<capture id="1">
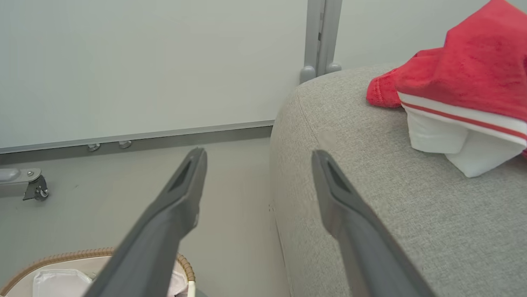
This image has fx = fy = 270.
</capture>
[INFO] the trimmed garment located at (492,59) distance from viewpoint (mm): 185
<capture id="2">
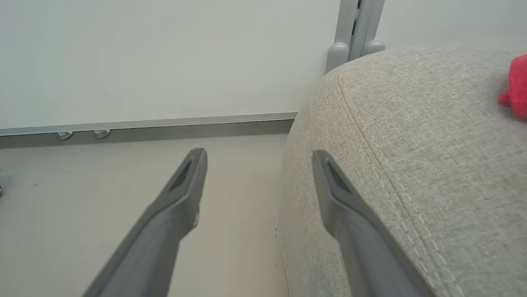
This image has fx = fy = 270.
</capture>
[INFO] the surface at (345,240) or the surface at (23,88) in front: surface at (345,240)
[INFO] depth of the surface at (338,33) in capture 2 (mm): 480
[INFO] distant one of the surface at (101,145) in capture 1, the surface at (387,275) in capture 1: surface at (101,145) in capture 1
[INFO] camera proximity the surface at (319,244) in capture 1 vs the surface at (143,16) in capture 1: surface at (319,244) in capture 1
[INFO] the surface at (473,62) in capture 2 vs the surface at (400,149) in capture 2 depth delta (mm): 37
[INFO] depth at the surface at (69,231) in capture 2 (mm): 472
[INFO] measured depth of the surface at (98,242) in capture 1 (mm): 574
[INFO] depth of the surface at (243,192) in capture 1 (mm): 672
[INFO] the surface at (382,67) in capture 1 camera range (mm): 409
